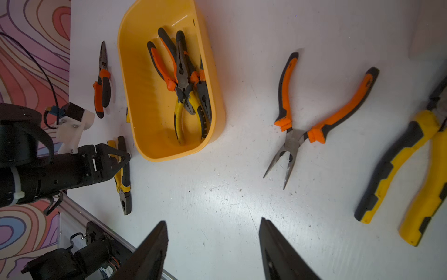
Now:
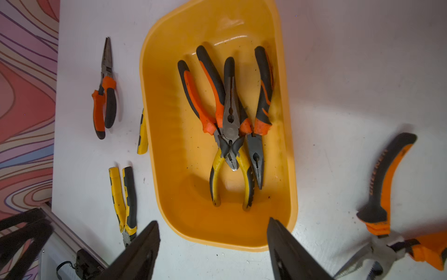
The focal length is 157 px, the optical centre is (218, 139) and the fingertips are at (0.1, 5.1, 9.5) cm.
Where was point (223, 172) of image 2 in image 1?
[185, 119]
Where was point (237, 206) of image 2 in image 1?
[197, 142]
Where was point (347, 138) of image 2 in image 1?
[262, 69]
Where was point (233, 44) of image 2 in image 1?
[183, 23]
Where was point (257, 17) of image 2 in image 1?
out of view
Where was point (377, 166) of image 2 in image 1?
[279, 81]
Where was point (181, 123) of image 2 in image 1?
[154, 90]
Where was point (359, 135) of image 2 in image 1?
[269, 65]
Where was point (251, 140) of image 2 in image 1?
[199, 86]
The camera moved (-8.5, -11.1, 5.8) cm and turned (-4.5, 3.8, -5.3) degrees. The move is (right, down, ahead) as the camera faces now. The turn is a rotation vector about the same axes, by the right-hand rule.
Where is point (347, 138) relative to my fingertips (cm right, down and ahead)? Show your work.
Same point in image 1: (262, 69)
Lens distortion: small
Corrected for the turn = (262, 69) rotated by (4.5, -3.8, 5.3) degrees = (259, 59)
Parallax in x = 259 − 347 = -88 px
Pixels from centre = 259 − 218 = 41 px
Depth = (focal length × move right − pixels from centre × move ahead) ÷ parallax = (157 × (-8.5) − 41 × 5.8) ÷ (-88) = (-1334.5 − 237.8) ÷ (-88) = -1572.3 ÷ (-88) = 17.9 cm
Right of the camera ≈ 14.9 cm
Down from the camera ≈ -0.2 cm
Offset = (right, down, depth) − fingertips = (14.9, -0.2, 17.9) − (0.1, 5.1, 9.5) = (14.8, -5.3, 8.4) cm
Between the fingers? no
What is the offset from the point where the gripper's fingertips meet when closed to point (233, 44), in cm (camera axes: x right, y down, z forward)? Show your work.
Same point in image 1: (183, 23)
Lens distortion: small
Corrected for the turn = (183, 23) rotated by (4.5, -3.8, 5.3) degrees = (182, -3)
Parallax in x = 182 − 233 = -51 px
Pixels from centre = 182 − 218 = -36 px
Depth = (focal length × move right − pixels from centre × move ahead) ÷ parallax = (157 × (-8.5) − (-36) × 5.8) ÷ (-51) = (-1334.5 − (-208.8)) ÷ (-51) = -1125.7 ÷ (-51) = 22.1 cm
Right of the camera ≈ 2.2 cm
Down from the camera ≈ -12.5 cm
Offset = (right, down, depth) − fingertips = (2.2, -12.5, 22.1) − (0.1, 5.1, 9.5) = (2.1, -17.6, 12.6) cm
Between the fingers? no
